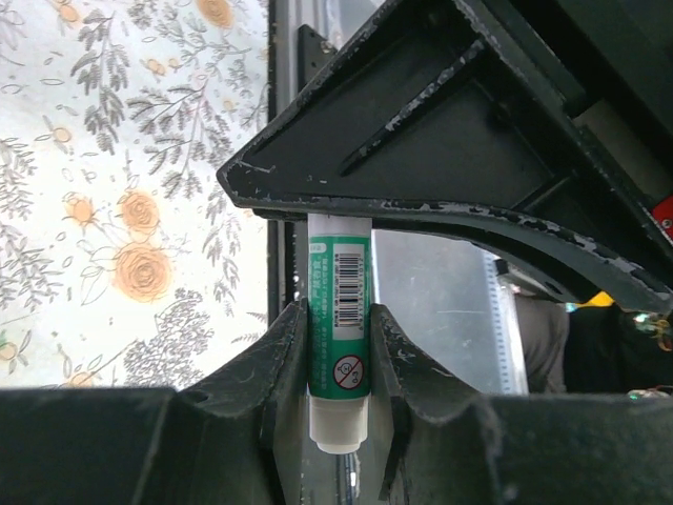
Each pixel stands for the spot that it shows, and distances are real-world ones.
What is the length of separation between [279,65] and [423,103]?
1.287 ft

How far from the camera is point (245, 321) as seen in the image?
357 mm

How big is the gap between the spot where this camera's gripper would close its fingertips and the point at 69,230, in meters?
0.205

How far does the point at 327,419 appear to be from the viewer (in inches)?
5.18

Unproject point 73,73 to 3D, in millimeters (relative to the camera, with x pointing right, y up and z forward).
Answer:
(-172, 117, 297)

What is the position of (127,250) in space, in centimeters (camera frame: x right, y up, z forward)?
(-13.6, 0.1, 29.7)

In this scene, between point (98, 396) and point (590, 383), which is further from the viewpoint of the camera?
point (590, 383)

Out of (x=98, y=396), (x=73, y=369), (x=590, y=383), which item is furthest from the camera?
(x=590, y=383)

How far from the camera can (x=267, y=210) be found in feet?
0.475

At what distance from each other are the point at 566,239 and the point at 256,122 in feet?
1.182

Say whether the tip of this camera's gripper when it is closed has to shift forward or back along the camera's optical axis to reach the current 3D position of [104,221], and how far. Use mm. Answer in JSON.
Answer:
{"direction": "forward", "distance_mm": 141}

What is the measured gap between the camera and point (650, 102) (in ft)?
0.322

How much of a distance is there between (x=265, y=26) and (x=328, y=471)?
0.431 m

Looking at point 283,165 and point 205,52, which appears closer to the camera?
point 283,165

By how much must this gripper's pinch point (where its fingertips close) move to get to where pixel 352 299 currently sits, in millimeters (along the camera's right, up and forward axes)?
(4, 7, -17)

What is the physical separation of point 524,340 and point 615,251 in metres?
0.897

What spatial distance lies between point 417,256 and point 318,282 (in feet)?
1.565

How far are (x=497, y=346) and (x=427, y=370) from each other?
0.718 metres

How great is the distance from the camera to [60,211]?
0.271 meters

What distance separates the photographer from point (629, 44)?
99 millimetres

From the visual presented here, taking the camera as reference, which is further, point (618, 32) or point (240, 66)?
point (240, 66)

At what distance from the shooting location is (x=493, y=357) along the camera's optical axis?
2.364 feet

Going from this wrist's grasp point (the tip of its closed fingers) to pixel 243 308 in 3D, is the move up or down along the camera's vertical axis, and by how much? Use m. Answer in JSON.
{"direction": "down", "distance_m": 0.024}

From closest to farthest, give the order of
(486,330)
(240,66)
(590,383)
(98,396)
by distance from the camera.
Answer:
(98,396) → (240,66) → (486,330) → (590,383)

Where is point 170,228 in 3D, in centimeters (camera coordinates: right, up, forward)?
(-11.8, 1.7, 32.6)

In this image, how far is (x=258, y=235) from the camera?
389mm

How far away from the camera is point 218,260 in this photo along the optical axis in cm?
35.1
